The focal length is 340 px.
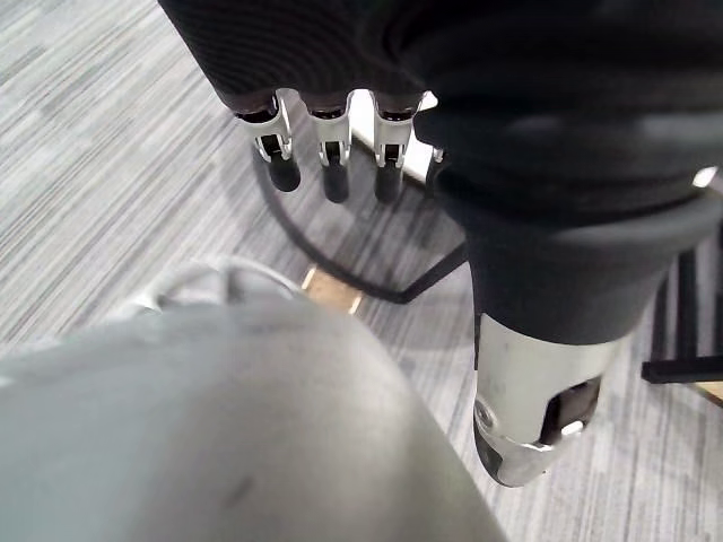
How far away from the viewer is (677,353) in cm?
73.6

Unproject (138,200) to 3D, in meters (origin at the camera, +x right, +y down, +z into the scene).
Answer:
(-0.398, -0.139, 0.582)

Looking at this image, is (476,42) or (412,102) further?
(412,102)

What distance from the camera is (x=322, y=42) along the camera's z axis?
2.93 inches

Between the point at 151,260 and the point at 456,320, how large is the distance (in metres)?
0.546

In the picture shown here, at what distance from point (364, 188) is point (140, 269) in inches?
16.61

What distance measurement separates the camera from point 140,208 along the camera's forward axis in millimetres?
579

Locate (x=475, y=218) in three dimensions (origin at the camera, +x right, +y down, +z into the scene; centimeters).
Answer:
(2.1, -1.3, 6.9)

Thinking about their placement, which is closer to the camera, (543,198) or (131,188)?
(543,198)

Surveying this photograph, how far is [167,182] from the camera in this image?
603 millimetres

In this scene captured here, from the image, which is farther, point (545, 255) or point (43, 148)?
point (43, 148)

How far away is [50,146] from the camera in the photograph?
0.569 meters

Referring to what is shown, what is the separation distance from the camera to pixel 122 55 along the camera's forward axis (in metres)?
0.646

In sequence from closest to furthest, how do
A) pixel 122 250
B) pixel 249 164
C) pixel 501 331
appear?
pixel 501 331 → pixel 122 250 → pixel 249 164

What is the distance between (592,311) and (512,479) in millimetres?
78

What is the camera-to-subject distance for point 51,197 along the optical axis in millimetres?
548

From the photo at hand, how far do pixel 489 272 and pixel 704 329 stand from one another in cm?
93.4

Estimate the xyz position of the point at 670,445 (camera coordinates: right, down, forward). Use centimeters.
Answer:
(61.4, 33.7, 70.7)

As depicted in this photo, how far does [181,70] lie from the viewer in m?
0.669

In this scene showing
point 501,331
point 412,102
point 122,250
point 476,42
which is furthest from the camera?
point 122,250

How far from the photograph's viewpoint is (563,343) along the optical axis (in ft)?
0.254

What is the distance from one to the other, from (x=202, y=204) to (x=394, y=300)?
38.6cm

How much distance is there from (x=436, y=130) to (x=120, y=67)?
83.8 cm
